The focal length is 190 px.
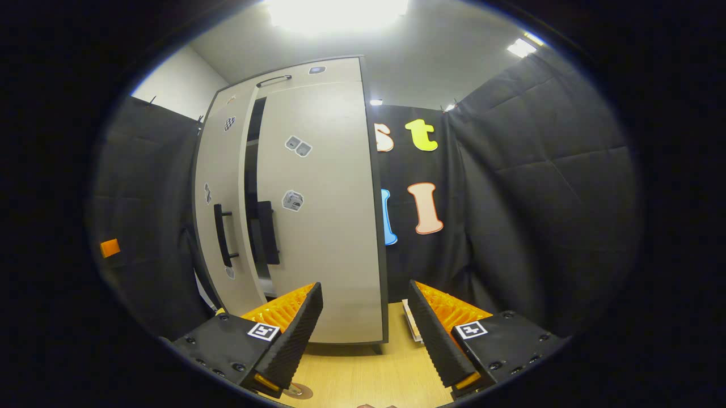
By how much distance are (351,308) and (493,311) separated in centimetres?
84.9

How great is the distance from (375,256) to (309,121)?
0.36 m

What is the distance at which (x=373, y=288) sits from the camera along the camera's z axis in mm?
371

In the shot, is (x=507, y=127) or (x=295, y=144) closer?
(x=295, y=144)

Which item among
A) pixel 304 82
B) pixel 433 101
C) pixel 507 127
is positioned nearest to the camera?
pixel 304 82

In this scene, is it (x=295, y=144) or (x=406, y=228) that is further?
(x=406, y=228)

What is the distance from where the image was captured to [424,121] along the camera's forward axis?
3.586 feet

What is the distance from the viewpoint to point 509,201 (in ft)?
2.11

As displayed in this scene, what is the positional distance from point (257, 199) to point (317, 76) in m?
0.38

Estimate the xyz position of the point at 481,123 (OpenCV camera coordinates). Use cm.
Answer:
(66.0, -54.2, 76.2)

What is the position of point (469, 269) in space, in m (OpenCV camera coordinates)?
(0.623, 0.412, 0.891)

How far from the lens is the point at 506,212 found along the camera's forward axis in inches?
26.04

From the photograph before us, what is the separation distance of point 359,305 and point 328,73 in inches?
26.01

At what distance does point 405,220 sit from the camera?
3.061 ft

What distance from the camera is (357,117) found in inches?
13.93

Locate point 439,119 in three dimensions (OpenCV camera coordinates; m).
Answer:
(0.560, -0.745, 1.113)

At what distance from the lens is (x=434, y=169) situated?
102.3cm

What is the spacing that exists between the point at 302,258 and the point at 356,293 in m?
0.15

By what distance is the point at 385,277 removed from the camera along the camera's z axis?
1.213 feet

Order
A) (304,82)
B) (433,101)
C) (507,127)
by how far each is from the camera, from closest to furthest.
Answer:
(304,82), (507,127), (433,101)

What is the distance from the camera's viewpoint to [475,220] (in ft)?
2.88

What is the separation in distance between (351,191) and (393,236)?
1.899ft
